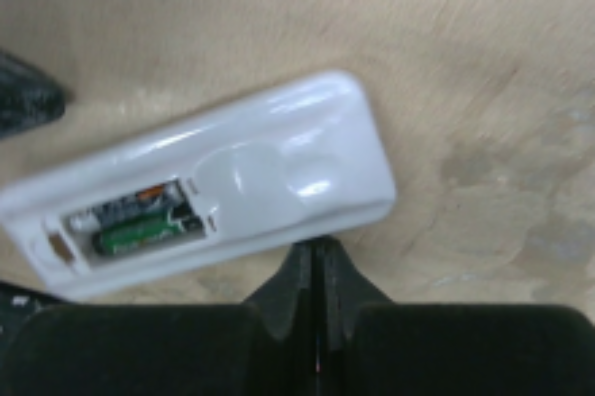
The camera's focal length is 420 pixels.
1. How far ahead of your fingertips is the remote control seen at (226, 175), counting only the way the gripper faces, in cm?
0.6
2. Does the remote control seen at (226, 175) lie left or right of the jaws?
left
